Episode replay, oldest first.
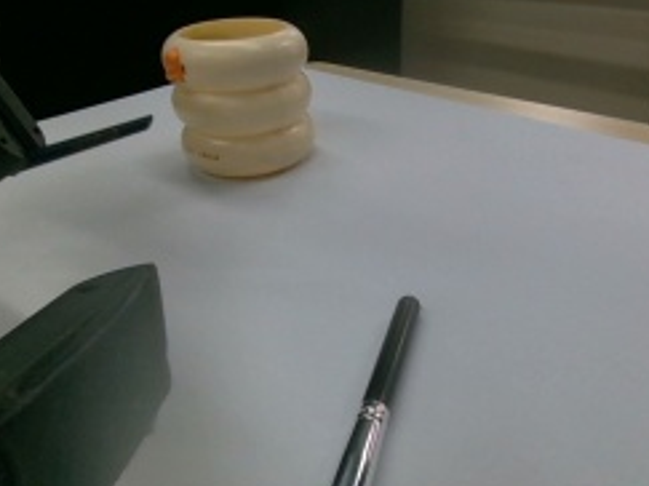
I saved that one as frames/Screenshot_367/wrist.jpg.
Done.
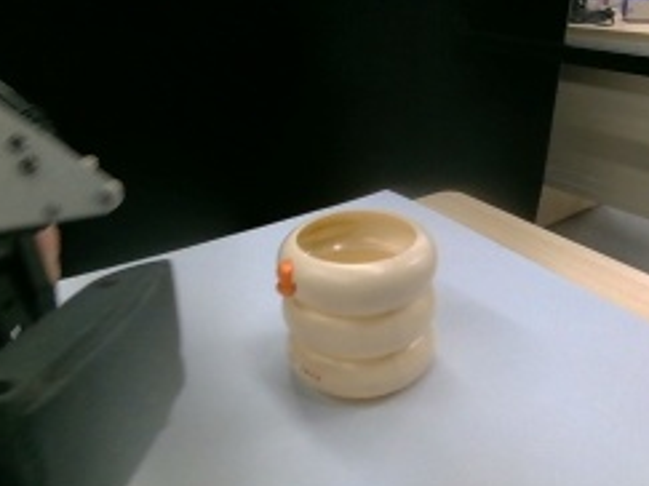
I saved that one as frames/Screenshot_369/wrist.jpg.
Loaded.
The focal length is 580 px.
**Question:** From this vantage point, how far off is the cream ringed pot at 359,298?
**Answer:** roughly 335 mm

